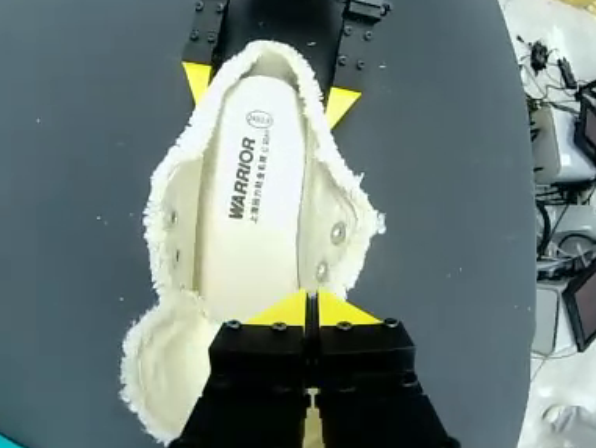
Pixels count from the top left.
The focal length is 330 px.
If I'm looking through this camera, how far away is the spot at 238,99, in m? About 0.201 meters from the camera.
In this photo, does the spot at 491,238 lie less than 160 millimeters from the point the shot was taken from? No
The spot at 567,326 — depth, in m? The camera is 0.726 meters from the spot at 567,326.
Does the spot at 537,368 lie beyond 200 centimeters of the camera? No
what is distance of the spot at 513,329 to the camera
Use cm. 23.8 centimeters or so.
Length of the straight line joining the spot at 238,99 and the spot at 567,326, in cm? About 108.1 centimeters.
